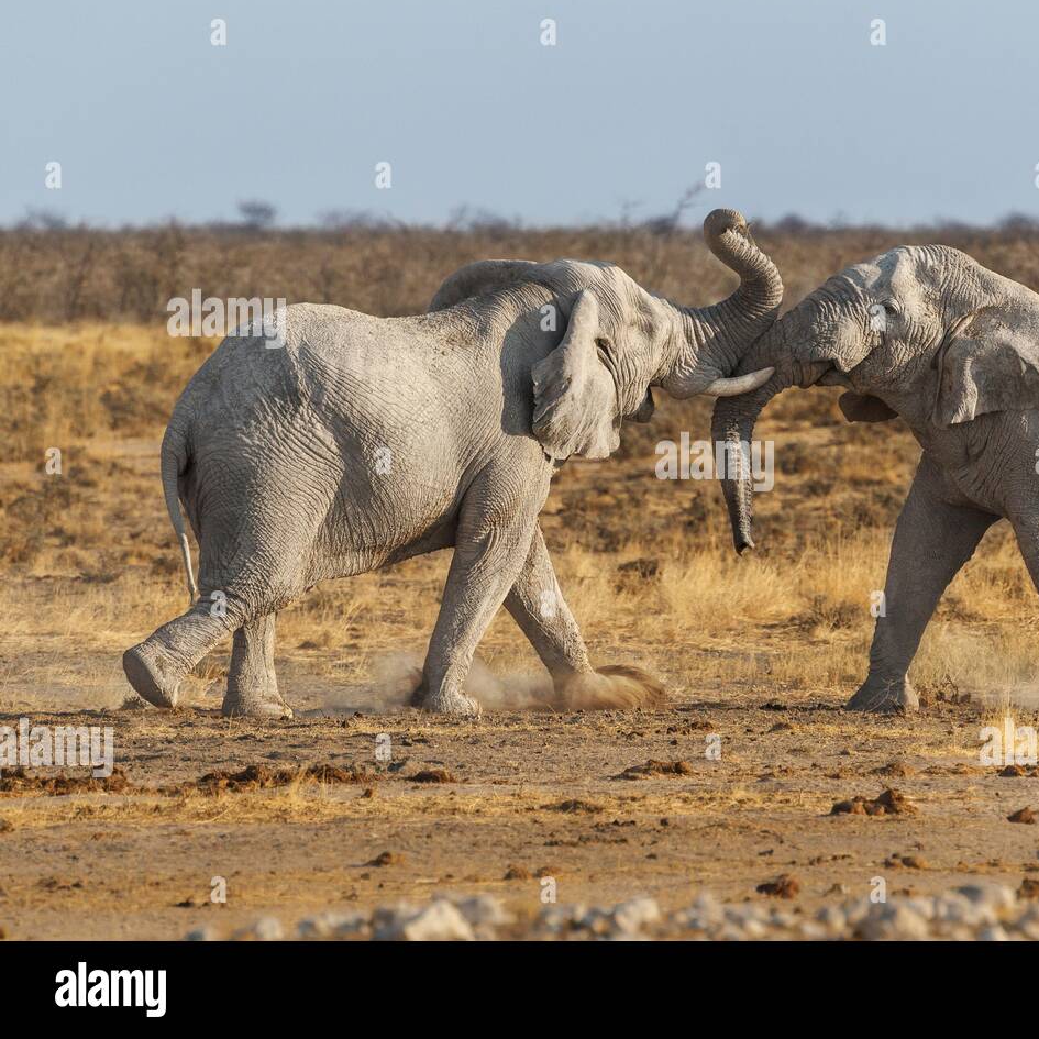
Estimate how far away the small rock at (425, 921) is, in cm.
1563.3
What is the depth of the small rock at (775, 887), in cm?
1834.4
